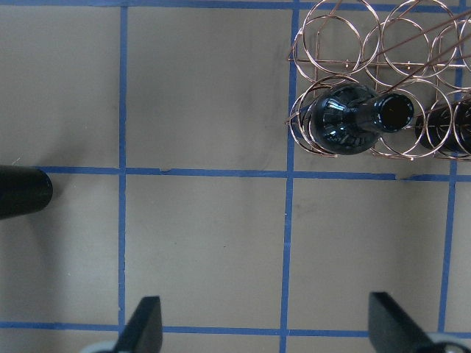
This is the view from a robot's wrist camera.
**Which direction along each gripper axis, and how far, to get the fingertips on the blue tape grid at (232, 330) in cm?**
You'd move 2.0 cm to the left, 20.8 cm down and 33.9 cm forward.

